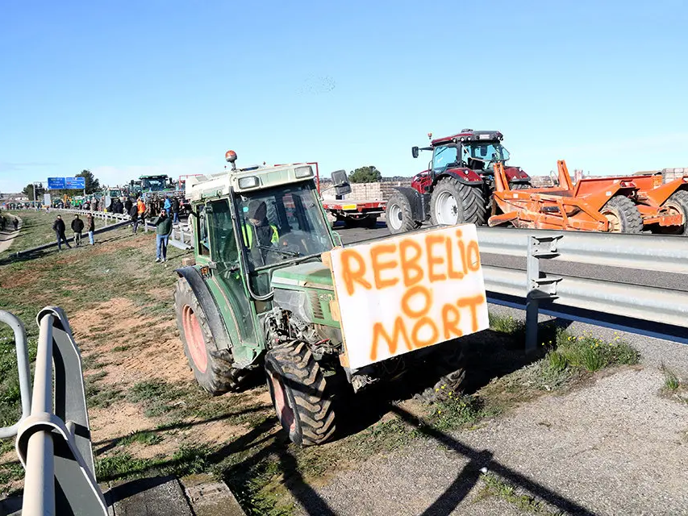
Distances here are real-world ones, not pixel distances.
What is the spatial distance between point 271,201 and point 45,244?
2714cm

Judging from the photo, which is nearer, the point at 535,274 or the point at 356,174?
the point at 535,274

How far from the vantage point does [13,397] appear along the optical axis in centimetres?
736

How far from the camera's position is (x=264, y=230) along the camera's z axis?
5609mm

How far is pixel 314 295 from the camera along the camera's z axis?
4881 mm

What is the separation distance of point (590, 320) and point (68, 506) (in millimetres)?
5506

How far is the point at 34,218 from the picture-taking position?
64303 mm

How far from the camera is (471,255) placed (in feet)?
15.9

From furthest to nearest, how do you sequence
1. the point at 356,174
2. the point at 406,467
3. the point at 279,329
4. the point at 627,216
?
the point at 356,174, the point at 627,216, the point at 279,329, the point at 406,467

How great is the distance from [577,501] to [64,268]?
21327 millimetres

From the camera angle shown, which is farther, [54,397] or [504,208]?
[504,208]

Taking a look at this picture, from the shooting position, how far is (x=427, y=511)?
3.62 meters

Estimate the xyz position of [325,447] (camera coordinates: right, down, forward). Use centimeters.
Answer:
(-14, 148, 473)

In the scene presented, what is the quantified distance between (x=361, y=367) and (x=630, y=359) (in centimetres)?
240

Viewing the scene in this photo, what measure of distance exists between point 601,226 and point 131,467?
884cm

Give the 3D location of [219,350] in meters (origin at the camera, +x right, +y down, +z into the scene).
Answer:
(-1.19, 0.89, 5.83)

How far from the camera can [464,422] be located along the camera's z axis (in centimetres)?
473

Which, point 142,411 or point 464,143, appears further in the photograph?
point 464,143

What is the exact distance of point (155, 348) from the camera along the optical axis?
9.05m

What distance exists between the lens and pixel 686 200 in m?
11.3

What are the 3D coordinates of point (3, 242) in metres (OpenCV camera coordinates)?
(-23.65, -1.09, 42.01)

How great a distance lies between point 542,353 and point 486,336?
29.9 inches

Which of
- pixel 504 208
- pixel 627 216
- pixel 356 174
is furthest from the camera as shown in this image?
pixel 356 174
